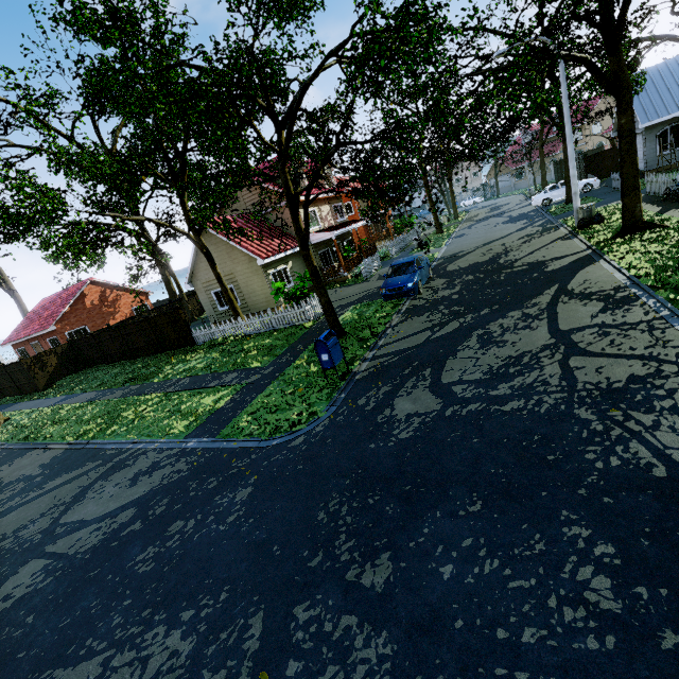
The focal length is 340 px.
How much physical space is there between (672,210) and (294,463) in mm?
17865

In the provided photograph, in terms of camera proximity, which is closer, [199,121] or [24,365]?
[199,121]

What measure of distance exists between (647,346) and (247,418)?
342 inches

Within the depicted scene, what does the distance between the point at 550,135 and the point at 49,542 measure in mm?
76706

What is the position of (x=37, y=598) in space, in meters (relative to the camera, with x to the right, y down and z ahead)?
(-4.77, 4.10, 5.36)

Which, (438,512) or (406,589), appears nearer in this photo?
(406,589)

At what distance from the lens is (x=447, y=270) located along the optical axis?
17.8m

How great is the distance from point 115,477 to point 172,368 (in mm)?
8690

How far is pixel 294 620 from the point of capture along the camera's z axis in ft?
12.4

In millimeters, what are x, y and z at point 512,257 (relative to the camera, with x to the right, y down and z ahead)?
(8051, -3816, 15758)

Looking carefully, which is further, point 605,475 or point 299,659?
point 605,475

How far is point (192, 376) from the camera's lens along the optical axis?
14.3 meters

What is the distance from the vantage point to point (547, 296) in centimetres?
1002

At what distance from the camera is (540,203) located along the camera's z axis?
91.5 feet

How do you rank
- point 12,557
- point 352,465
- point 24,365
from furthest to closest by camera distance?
point 24,365 → point 12,557 → point 352,465

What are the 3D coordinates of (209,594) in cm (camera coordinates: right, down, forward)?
(-169, 332, 442)

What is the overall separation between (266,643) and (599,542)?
12.0ft

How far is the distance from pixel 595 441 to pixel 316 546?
4.07 m

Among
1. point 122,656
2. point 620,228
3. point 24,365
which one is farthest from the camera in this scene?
point 24,365

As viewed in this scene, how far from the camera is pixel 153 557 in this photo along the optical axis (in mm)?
5375

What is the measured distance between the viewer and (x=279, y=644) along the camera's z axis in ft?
11.8

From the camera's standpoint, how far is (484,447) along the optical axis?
5250mm

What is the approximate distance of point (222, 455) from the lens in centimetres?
762
